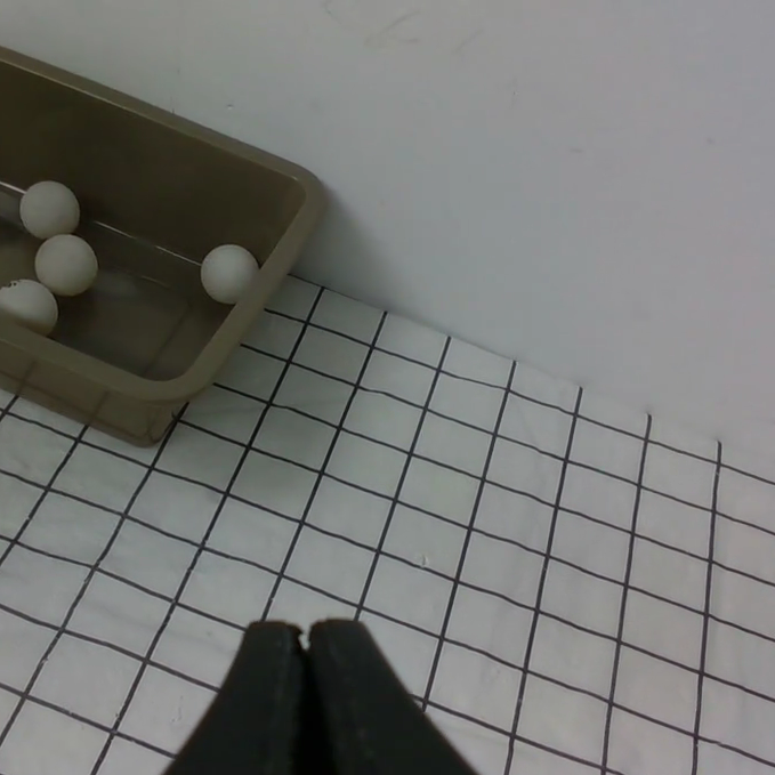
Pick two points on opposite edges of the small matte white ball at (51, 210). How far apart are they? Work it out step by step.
Actual size: about 4.0 cm
Endpoints: (21, 210), (80, 210)
Size in the image = 80 - 21 = 59 px
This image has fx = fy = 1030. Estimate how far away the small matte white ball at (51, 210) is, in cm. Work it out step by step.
Distance from the camera = focal length * actual size / size in the image = 1030 * 4.0 / 59 = 69.8 cm
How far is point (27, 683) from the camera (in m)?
0.524
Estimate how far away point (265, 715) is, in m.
0.092
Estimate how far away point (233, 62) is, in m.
0.641
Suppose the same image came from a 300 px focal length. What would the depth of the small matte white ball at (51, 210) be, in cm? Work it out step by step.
Distance from the camera = focal length * actual size / size in the image = 300 * 4.0 / 59 = 20.3 cm
